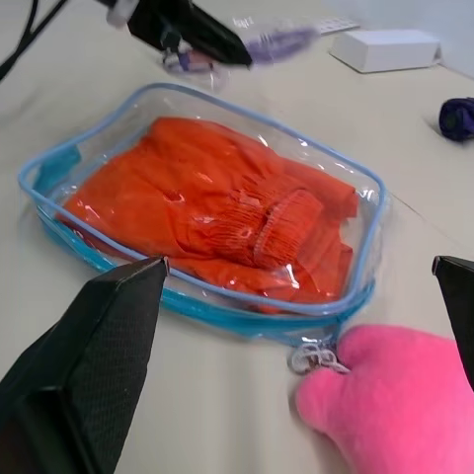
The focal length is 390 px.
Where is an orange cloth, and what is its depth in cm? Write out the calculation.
Pixel: (244, 217)
Endpoints: (113, 159), (350, 263)
Size in the image = √((350 - 113)² + (263 - 159)²) = 259 px
Physical size ≈ 19.7 cm
Distance from the camera = focal length · physical size / size in the image = 390 · 19.7 / 259 = 29.7 cm
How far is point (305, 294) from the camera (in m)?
0.25
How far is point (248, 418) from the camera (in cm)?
21.1
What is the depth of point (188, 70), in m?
0.31
